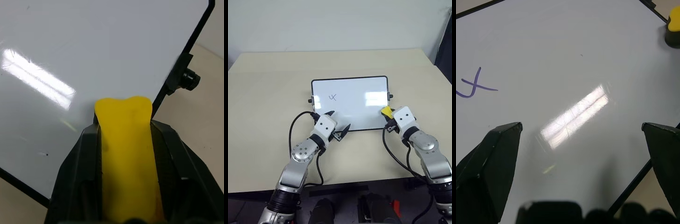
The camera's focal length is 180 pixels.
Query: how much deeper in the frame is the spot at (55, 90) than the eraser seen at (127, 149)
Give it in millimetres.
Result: 22
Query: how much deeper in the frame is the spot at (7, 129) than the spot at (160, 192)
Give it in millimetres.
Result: 20
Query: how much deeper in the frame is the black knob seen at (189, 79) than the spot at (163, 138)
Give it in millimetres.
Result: 49
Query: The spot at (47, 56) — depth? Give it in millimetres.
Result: 113
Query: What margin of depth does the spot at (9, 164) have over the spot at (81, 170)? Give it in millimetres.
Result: 29
